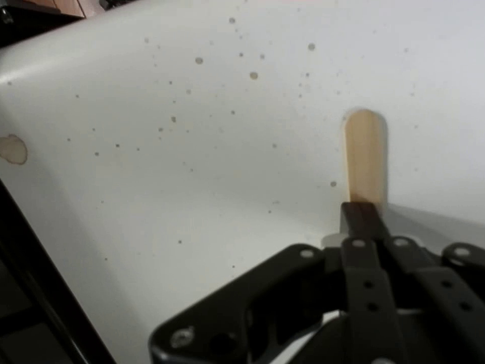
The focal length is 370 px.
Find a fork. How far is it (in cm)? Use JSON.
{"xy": [365, 152], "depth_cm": 15.7}
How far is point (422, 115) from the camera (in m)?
0.155
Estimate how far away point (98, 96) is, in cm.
14.8
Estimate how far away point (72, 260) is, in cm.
17.7
